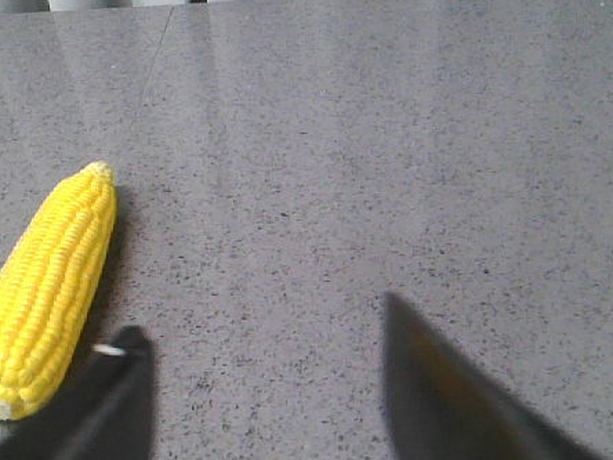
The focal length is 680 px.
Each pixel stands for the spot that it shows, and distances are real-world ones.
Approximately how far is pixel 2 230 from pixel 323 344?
22.7 centimetres

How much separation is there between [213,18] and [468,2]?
251 millimetres

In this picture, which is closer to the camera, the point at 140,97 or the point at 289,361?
the point at 289,361

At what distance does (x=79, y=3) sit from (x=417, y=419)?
722 millimetres

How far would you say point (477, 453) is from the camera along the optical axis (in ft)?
0.260

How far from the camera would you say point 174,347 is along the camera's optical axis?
355 millimetres

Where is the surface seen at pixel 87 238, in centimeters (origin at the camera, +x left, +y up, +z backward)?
(12.0, -0.5, -36.6)

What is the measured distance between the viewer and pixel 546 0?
65.8 centimetres

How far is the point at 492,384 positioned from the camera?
93 mm

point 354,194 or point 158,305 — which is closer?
point 158,305

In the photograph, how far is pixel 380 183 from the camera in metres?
0.453

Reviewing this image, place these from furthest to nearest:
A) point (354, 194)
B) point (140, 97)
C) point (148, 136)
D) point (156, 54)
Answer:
point (156, 54)
point (140, 97)
point (148, 136)
point (354, 194)

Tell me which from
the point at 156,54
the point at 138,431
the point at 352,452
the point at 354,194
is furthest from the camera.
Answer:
the point at 156,54

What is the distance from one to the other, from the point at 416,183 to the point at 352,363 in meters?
0.153

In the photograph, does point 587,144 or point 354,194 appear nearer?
point 354,194

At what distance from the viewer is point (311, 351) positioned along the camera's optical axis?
0.351 metres

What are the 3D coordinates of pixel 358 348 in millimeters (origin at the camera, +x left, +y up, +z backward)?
(-26, -60, -351)

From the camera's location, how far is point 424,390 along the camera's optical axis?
3.85 inches

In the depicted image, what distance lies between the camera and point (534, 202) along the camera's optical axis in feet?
1.419

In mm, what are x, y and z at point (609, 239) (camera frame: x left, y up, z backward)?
(-172, -5, -405)

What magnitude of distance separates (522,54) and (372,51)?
0.124m

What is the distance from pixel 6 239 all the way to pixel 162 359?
0.151 meters

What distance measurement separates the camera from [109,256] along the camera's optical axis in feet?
1.344
